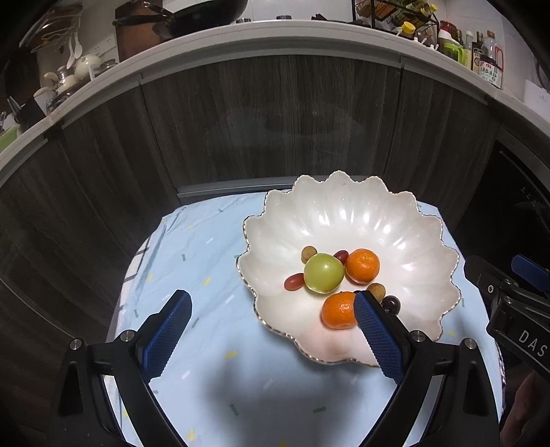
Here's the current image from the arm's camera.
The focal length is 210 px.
Could you estimate how far point x=166, y=399 is from the camera?
166 mm.
I want to know how far point x=166, y=399 is from point x=134, y=234.
Around 687 mm.
Now find how far point x=319, y=338 is from point x=143, y=152.
Approximately 570 mm.
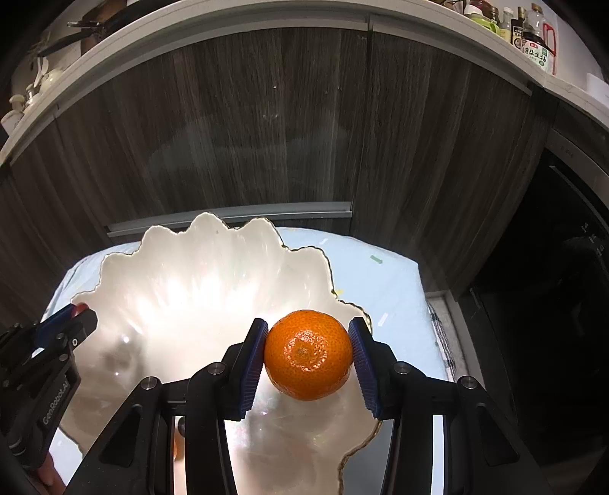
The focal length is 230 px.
Could you estimate how far point x=196, y=296 is from the camera?
224 mm.
I want to know how far point x=339, y=347 is from point x=252, y=435.
Around 126 mm.
Now find how far point x=149, y=171 is from point x=485, y=284.
Approximately 840 mm.
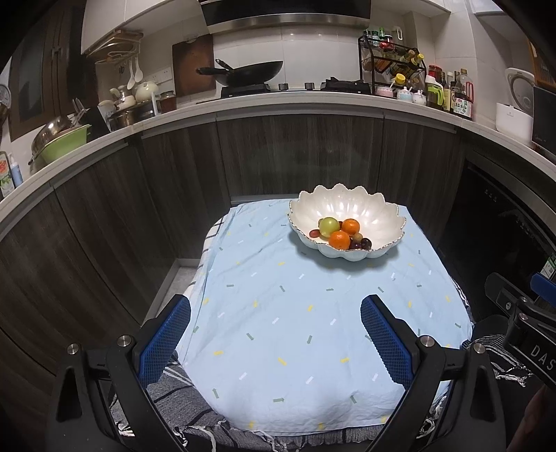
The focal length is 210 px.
Could you estimate how far point x=280, y=319 is from the camera?
345 mm.
I want to know how far point x=346, y=109 is from point x=280, y=319.
Around 669 mm.
Now find how far point x=264, y=165 is from point x=169, y=86.
Approximately 960 mm.
